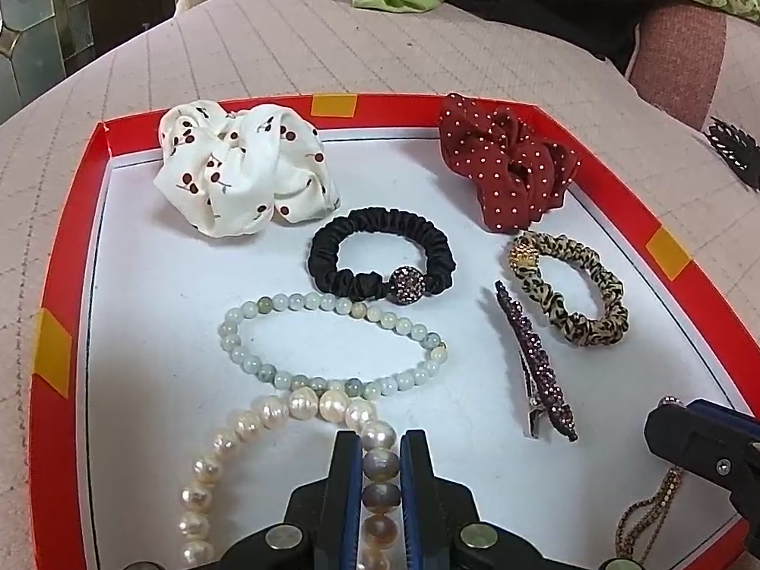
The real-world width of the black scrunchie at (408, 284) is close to 5.6cm.
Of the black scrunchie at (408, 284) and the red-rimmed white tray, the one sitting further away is the black scrunchie.
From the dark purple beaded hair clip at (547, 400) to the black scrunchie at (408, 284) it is 6.3cm.
